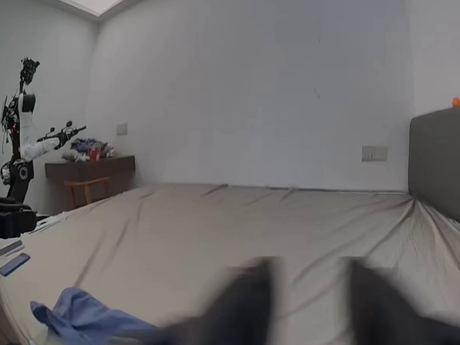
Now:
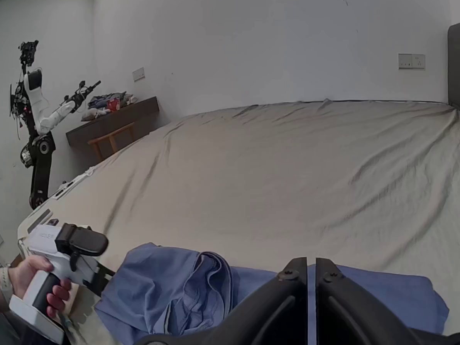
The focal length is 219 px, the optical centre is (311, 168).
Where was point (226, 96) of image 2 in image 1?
[199, 171]
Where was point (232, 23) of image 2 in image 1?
[213, 102]
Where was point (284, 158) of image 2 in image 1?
[240, 251]
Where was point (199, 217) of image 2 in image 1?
[159, 297]
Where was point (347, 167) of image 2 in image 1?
[293, 267]
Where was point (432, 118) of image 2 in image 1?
[387, 212]
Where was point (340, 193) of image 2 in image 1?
[280, 293]
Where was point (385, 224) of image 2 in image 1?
[313, 325]
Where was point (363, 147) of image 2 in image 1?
[312, 247]
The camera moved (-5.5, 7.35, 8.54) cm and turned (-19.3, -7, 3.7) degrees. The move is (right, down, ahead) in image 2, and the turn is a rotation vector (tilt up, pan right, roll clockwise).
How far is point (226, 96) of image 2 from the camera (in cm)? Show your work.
Same point in image 1: (199, 171)
Lens distortion: too large to triangulate
Estimated depth ~ 145.5 cm
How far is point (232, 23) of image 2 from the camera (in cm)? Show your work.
Same point in image 1: (213, 102)
Lens distortion: too large to triangulate
Estimated depth ~ 120.5 cm
